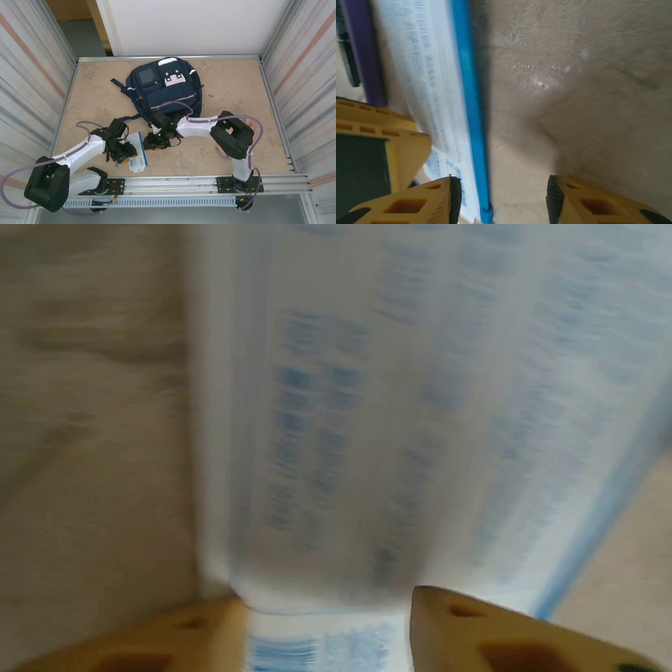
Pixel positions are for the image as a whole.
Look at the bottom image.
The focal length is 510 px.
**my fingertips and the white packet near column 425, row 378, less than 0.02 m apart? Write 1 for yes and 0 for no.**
0

